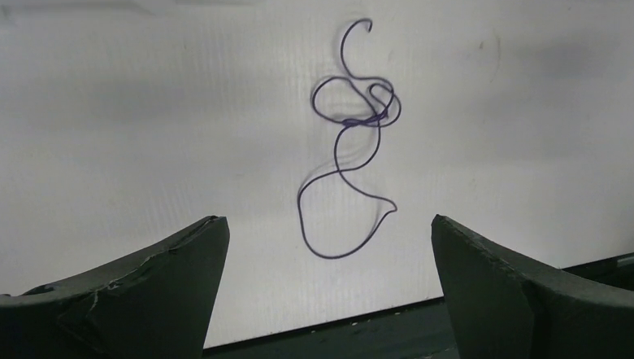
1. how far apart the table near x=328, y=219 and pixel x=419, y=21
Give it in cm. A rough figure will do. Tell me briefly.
As the crow flies, the table near x=328, y=219 to pixel x=419, y=21 is 17 centimetres.
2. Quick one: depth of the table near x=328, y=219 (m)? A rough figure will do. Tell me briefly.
Seen from the camera, the table near x=328, y=219 lies at a depth of 0.30 metres.
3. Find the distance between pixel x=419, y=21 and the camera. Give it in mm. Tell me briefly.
The depth of pixel x=419, y=21 is 265 millimetres.
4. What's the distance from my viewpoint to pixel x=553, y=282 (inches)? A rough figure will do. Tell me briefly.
Pixel x=553, y=282 sits 3 inches from the camera.
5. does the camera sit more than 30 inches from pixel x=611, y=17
no
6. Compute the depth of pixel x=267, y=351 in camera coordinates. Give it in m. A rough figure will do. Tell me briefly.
Pixel x=267, y=351 appears at a camera distance of 0.32 metres.
